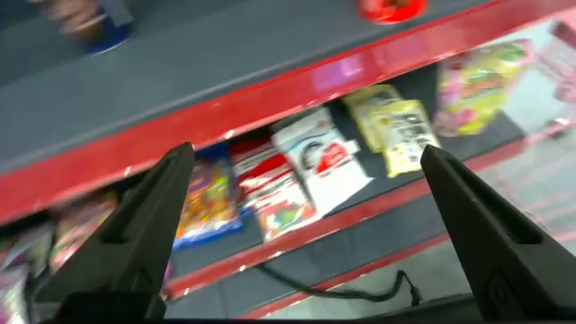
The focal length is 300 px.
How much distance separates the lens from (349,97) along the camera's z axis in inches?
30.74

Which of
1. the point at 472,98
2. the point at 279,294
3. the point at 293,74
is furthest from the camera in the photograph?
the point at 279,294

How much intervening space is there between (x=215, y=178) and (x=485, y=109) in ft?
2.054

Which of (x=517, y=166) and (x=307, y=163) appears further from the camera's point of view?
(x=517, y=166)

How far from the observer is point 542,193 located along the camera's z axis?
107.8 centimetres

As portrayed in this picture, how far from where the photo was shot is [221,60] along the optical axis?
301 millimetres

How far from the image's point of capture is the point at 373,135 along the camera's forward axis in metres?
0.713

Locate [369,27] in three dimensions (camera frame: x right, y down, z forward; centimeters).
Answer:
(8.1, -13.9, 28.9)

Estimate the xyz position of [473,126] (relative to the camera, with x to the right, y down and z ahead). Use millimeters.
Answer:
(428, -96, 673)

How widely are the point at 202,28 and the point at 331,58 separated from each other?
163mm

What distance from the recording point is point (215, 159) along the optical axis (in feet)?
2.352

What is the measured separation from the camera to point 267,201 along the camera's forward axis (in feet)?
2.116

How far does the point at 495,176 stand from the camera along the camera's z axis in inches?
44.06

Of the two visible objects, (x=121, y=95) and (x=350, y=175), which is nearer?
(x=121, y=95)

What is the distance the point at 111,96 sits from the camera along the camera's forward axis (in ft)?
0.989

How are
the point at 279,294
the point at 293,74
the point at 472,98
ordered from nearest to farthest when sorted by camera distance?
the point at 293,74, the point at 472,98, the point at 279,294

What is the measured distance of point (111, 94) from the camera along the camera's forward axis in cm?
30.3

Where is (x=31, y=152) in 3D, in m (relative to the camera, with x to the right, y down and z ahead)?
(-0.242, -0.015, 0.277)

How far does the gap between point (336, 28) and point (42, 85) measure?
33.8cm

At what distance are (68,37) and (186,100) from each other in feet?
0.817

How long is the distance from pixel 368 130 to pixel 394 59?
0.443 metres

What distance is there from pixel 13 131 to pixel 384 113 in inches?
26.65

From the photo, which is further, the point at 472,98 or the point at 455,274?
the point at 455,274
